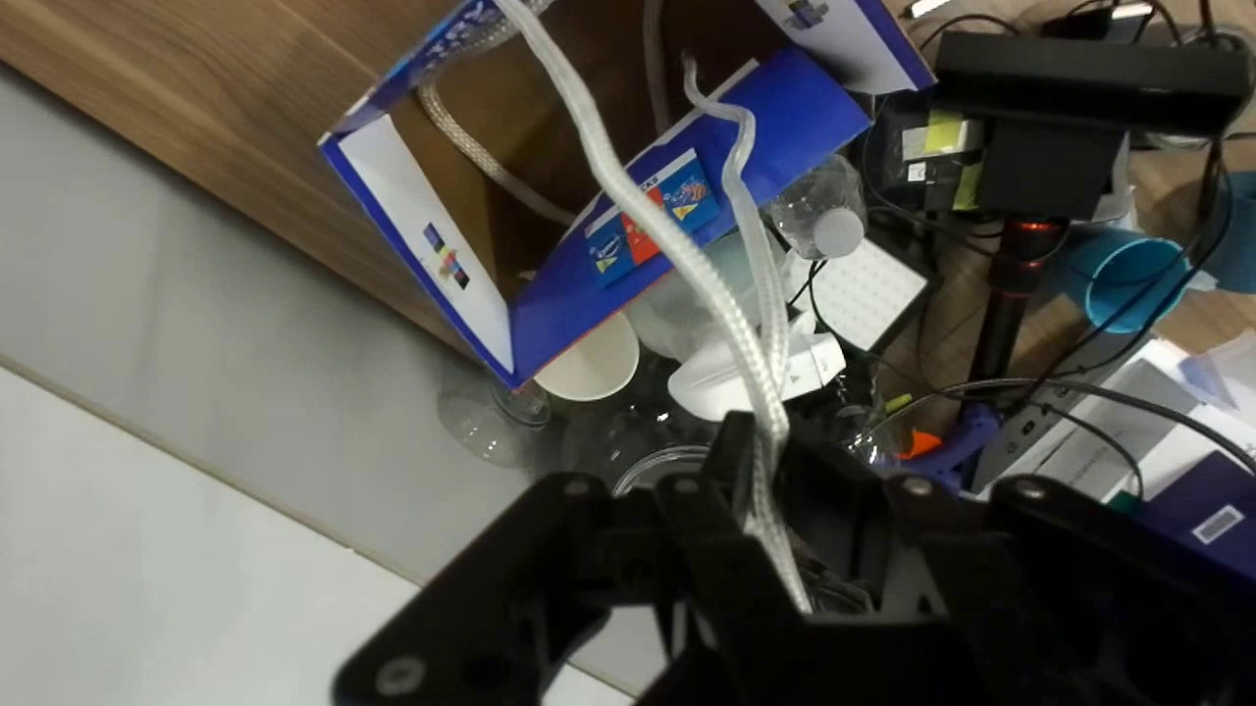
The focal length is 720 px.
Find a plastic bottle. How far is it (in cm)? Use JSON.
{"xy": [817, 214], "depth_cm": 42.4}
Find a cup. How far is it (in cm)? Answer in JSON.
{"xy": [1119, 258], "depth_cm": 55.8}
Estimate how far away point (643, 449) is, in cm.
57.1
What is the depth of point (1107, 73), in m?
0.476
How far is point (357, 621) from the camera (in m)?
0.425
